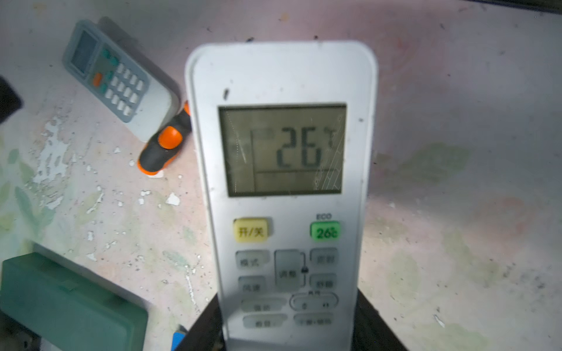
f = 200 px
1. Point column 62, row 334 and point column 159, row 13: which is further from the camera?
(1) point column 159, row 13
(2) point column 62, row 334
(2)
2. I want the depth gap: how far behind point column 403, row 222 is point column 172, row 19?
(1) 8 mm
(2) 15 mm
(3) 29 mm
(3)
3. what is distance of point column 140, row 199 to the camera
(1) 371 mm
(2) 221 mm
(2)
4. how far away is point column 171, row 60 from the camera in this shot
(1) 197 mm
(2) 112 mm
(1)
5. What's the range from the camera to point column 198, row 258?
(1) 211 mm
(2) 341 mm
(1)
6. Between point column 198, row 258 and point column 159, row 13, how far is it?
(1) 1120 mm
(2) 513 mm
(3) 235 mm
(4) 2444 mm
(3)
